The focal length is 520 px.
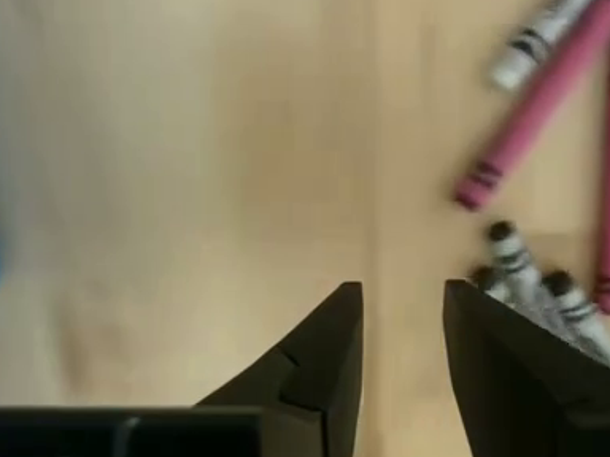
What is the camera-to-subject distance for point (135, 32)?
0.13 meters

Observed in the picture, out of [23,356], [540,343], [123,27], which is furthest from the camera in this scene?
[23,356]

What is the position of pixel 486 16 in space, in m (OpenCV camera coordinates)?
(0.049, -0.058, 0.133)

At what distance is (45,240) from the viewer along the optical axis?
145mm

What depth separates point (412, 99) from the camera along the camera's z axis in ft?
0.46

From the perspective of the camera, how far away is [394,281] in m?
0.15

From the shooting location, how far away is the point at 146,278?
149 millimetres

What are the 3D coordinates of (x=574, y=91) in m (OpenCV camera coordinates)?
(0.078, -0.040, 0.140)

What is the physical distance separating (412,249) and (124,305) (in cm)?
8.3

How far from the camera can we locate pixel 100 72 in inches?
5.29

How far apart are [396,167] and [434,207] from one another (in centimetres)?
1.7

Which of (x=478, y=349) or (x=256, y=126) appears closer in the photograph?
(x=478, y=349)

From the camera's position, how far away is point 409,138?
142mm

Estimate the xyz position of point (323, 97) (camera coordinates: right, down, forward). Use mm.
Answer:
(5, -35, 138)

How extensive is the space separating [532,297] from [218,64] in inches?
4.38

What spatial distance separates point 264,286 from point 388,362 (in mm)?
46

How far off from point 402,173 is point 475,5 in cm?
4.9

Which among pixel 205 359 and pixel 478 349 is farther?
pixel 205 359

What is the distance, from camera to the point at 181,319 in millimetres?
153

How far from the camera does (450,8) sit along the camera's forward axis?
133 mm

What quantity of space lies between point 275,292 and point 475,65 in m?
0.09

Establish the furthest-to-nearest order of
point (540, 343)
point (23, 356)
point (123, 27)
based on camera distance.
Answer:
point (23, 356)
point (123, 27)
point (540, 343)

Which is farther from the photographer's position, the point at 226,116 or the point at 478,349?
the point at 226,116
